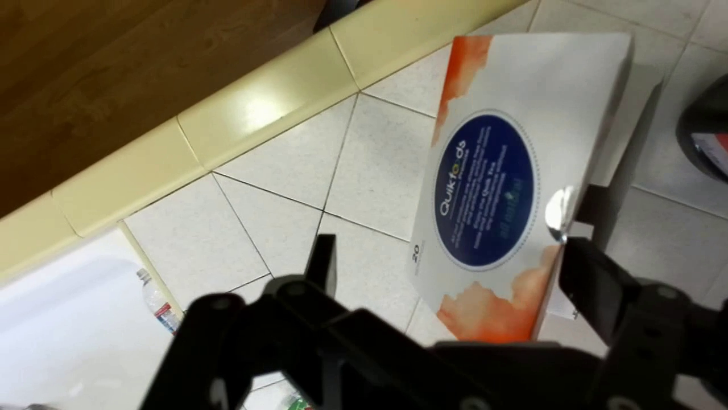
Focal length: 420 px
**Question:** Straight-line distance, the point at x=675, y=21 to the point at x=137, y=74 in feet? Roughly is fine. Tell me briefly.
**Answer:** Just about 5 feet.

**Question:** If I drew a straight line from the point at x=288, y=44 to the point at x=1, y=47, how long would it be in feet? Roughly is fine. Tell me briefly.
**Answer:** About 3 feet apart.

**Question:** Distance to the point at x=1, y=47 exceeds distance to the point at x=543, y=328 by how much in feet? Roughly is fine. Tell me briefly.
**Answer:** Just about 3 feet.

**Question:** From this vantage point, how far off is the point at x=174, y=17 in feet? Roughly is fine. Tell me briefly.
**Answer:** Maybe 4 feet.

